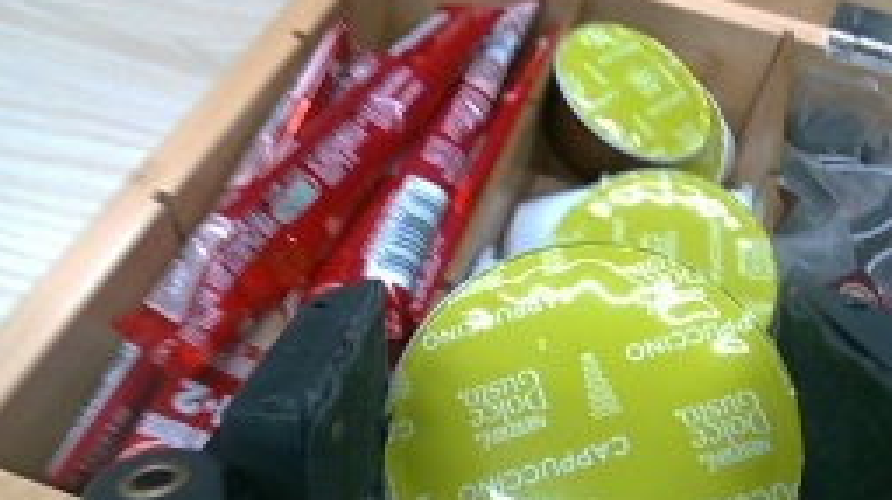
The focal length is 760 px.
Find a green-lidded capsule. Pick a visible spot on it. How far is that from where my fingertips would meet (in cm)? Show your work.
Where the fingertips would meet: pixel (572, 344), depth ≈ 11.2 cm
Green-lidded capsule: pixel (589, 445), depth ≈ 8.0 cm
Forward = object depth − fingertip depth = 8.0 − 11.2 = -3.2 cm
Right of the fingertips ≈ -0.1 cm
Down from the fingertips ≈ 0.8 cm
Straight-line distance = √(forward² + right² + down²) = √((-3.2)² + (-0.1)² + 0.8²) = 3.3 cm
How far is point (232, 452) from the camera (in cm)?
6.8
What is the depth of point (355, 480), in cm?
8.1
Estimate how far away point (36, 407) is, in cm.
15.0
